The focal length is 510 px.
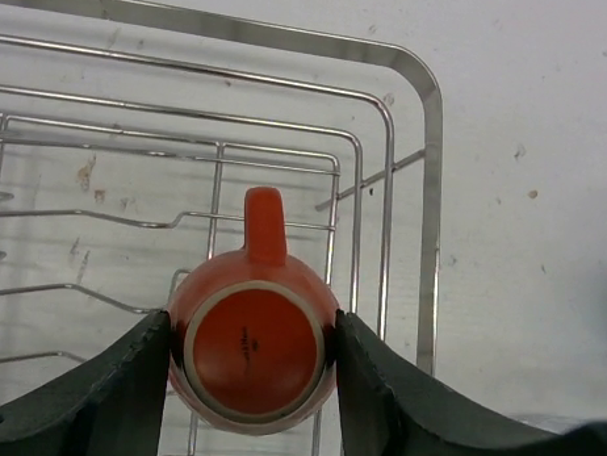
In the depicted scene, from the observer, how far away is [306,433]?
0.898 feet

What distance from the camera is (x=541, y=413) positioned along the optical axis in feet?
0.987

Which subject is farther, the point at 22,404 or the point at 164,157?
the point at 164,157

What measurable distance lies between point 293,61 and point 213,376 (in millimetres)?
234

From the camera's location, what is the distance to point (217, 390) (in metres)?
0.130

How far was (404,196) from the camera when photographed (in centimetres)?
31.2

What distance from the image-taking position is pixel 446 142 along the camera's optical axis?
325 millimetres

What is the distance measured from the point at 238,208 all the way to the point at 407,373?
0.207 m

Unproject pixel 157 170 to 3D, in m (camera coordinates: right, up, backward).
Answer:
(-0.083, 0.032, -0.288)

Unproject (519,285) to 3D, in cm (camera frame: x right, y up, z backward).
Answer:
(13.1, -3.5, -31.5)

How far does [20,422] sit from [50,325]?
211mm

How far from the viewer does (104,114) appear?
288mm

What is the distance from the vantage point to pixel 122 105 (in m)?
0.289

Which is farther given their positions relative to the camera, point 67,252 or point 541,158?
point 541,158

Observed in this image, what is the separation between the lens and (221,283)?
0.443ft

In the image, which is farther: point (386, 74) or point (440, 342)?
point (386, 74)

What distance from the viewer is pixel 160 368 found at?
12.5 centimetres

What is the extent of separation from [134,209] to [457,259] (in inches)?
7.50

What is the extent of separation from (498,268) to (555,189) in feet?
0.218

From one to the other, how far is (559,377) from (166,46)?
305mm

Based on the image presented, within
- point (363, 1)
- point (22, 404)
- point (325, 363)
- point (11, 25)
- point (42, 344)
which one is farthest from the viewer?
point (363, 1)

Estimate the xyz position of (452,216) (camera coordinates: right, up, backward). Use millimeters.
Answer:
(90, 7, -316)

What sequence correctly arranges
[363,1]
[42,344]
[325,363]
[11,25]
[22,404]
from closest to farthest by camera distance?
1. [22,404]
2. [325,363]
3. [42,344]
4. [11,25]
5. [363,1]
